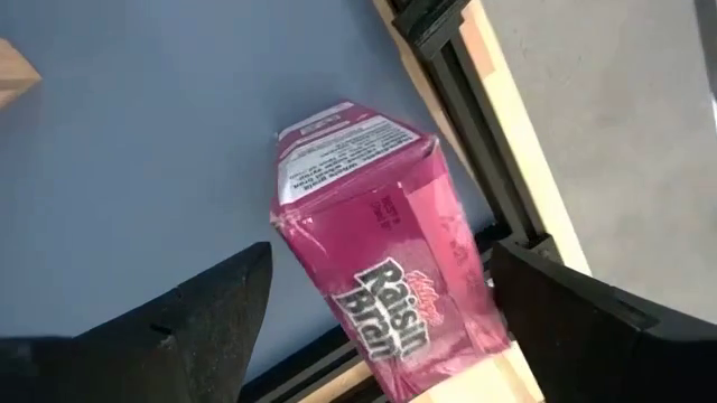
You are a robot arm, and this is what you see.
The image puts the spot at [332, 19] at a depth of 0.178 meters.
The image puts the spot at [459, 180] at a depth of 0.219 meters.
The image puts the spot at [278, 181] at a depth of 0.107 meters.
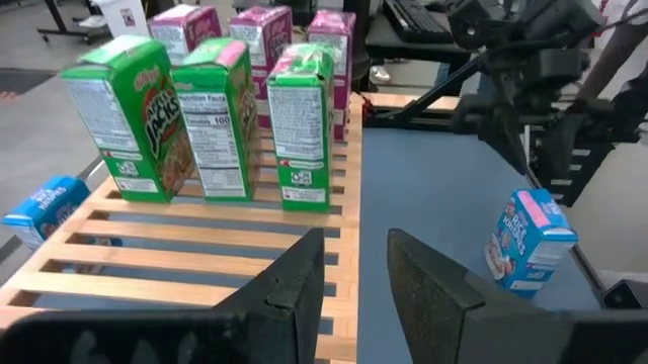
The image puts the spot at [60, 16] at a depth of 3.674 meters.
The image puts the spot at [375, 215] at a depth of 0.524 meters.
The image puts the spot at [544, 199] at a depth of 0.368 meters.
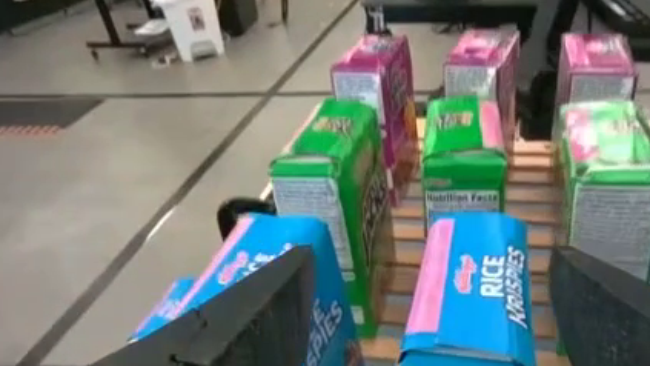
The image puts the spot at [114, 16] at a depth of 5.138 meters.
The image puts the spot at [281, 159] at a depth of 0.246 meters.
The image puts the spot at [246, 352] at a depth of 0.071 meters.
